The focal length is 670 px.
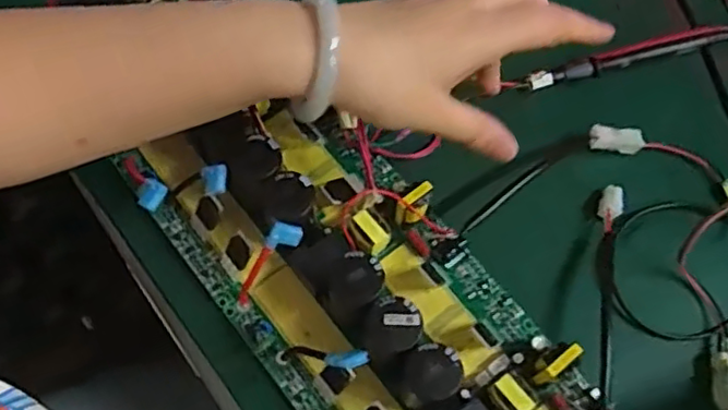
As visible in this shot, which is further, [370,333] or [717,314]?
[717,314]

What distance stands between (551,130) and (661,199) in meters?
0.08

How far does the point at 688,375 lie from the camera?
388 mm

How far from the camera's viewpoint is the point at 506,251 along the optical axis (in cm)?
41.8

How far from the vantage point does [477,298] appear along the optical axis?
0.40 m

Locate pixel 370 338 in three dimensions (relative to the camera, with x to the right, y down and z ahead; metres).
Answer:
(0.003, 0.068, 0.342)

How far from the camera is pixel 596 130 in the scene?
16.96 inches

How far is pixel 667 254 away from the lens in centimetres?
42.1

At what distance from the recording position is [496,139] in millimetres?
357

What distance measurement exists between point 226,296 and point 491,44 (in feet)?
0.67

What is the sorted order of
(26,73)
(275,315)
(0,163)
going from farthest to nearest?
(275,315) → (0,163) → (26,73)

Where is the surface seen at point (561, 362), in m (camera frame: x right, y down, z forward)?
(0.105, 0.084, 0.356)

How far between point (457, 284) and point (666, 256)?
0.13 metres

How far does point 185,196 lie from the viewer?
16.25 inches

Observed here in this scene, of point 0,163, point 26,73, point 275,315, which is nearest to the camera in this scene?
point 26,73

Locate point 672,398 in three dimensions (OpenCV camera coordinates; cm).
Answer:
(17.7, 11.1, 38.4)

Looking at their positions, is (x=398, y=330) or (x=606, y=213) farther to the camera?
(x=606, y=213)

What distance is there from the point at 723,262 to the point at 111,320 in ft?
2.61

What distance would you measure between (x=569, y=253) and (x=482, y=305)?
7.0 cm

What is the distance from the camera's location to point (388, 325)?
34.0 centimetres

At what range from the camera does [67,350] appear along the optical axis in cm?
93.2

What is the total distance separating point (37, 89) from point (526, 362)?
287 millimetres

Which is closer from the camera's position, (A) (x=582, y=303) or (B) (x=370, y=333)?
(B) (x=370, y=333)
